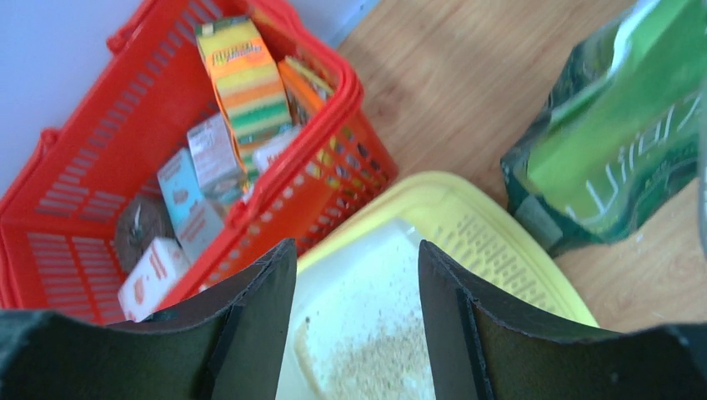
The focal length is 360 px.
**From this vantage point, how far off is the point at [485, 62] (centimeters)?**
~48.3 cm

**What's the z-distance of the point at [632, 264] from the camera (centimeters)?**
~37.1 cm

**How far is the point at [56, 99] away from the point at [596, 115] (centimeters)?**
~57.3 cm

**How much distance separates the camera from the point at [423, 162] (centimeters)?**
~49.1 cm

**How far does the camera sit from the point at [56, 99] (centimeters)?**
~44.4 cm

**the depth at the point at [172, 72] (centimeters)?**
~47.4 cm

